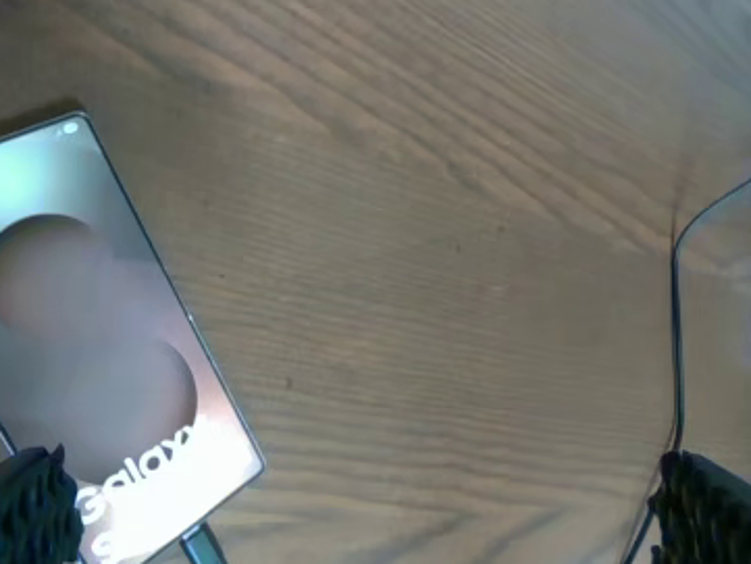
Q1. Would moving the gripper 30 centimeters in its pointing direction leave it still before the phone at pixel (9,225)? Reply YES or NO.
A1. NO

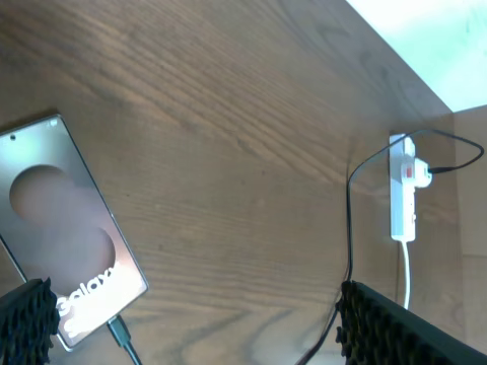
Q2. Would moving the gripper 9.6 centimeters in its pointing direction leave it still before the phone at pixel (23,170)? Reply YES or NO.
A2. YES

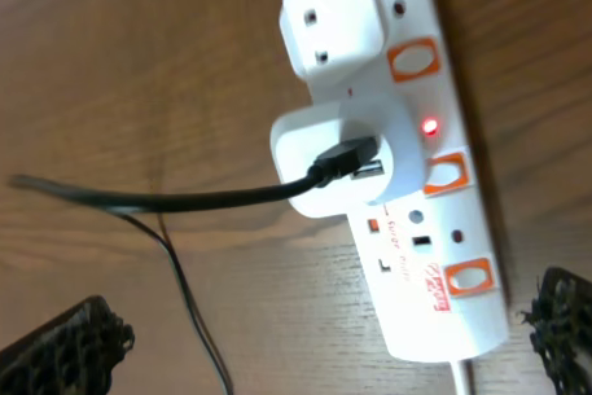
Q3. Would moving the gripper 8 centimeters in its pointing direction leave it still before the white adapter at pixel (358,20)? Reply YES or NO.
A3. YES

